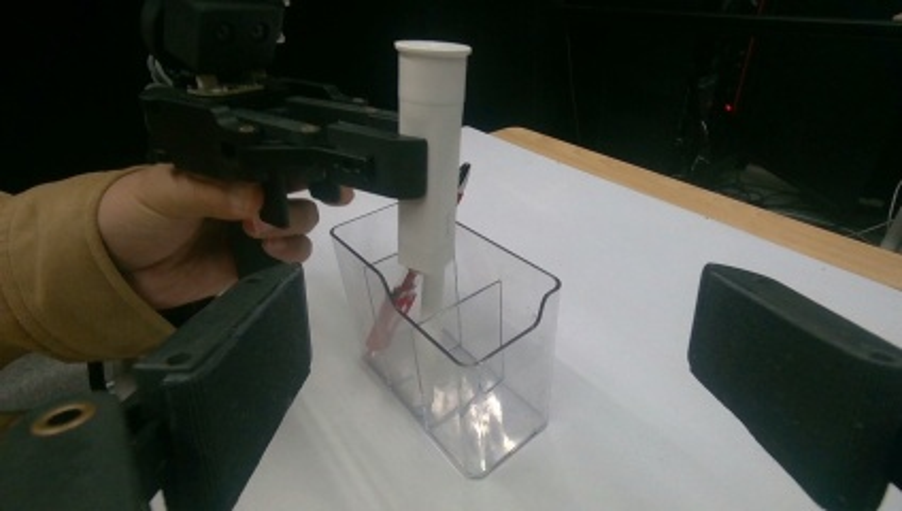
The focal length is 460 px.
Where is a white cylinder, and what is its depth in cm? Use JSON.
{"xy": [430, 58], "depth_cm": 15.7}
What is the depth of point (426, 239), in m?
0.19
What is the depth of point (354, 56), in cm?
115.8
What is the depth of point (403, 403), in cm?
28.4
